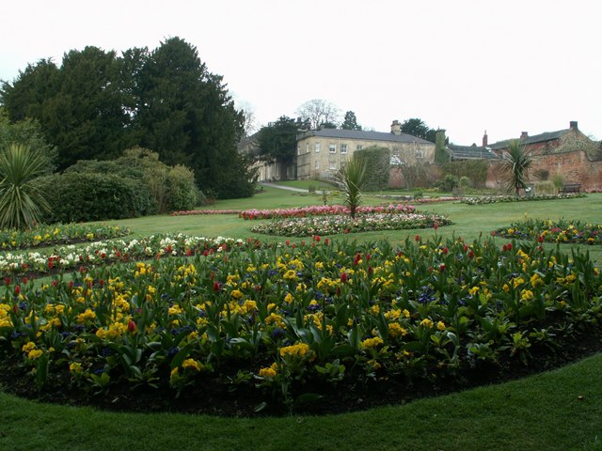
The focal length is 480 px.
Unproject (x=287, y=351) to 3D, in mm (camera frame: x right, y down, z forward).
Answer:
(-82, 759, 2900)

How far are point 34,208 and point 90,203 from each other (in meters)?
7.76

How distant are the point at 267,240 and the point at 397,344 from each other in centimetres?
676

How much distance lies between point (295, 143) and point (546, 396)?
63567mm

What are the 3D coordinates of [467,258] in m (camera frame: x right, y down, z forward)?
(1.77, 0.36, 5.17)

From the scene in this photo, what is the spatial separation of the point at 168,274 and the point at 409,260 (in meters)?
2.59

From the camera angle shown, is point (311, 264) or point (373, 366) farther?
point (311, 264)

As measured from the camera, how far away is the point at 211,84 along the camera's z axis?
34844 mm

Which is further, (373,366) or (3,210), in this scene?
(3,210)

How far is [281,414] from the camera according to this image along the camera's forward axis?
276cm

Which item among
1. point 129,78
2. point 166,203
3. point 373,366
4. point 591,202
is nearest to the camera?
point 373,366

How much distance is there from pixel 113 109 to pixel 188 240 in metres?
26.0

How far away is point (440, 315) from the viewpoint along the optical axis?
11.8 feet

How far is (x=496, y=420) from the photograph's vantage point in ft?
8.56

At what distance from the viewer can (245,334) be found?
3281 mm

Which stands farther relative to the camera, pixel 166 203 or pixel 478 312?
pixel 166 203

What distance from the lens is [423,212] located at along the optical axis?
13.7 meters

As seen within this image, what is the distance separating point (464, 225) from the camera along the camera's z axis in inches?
446

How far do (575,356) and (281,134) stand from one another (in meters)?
62.4

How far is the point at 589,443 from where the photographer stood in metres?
2.38

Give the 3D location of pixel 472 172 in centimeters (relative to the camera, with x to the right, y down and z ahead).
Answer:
(1310, -406, 3691)

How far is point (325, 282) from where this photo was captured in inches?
179

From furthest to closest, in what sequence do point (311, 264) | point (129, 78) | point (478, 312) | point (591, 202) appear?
point (129, 78), point (591, 202), point (311, 264), point (478, 312)
